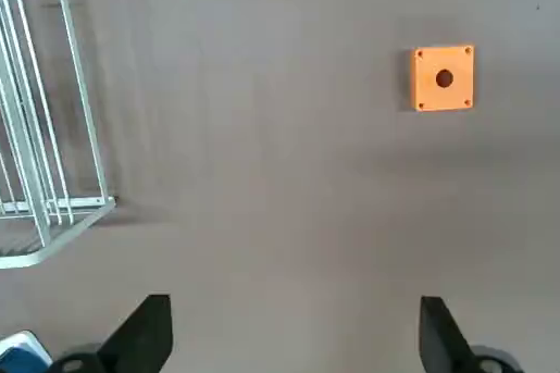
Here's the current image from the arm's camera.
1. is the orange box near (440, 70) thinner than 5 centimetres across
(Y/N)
N.
